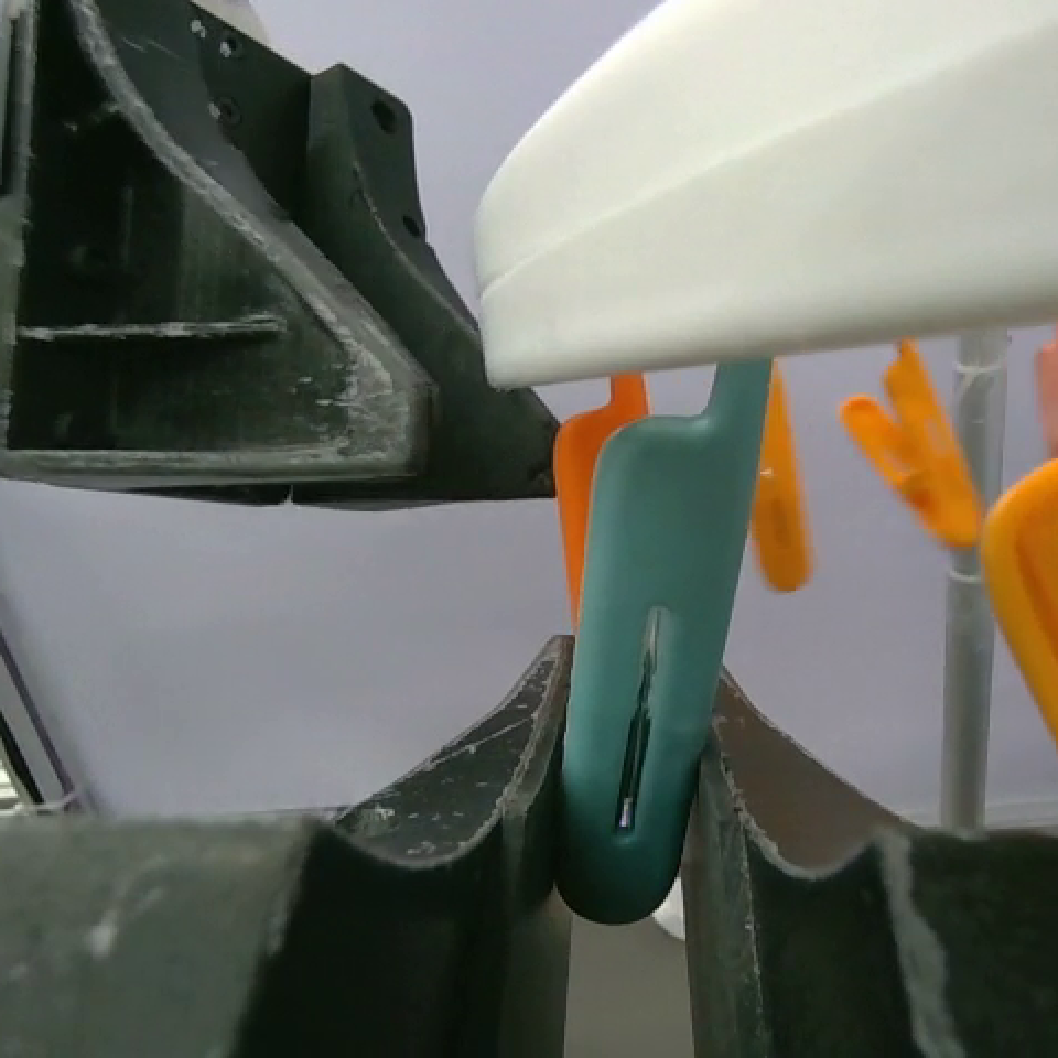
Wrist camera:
1. What's the minimum gripper opening that fits around the teal clip?
1.6 centimeters
2. What distance is the teal clip from the camera at?
A. 5.2 centimeters
B. 2.9 centimeters
C. 9.4 centimeters
C
3. Longest visible extent of the teal clip?
A. 6.0 centimeters
B. 2.9 centimeters
A
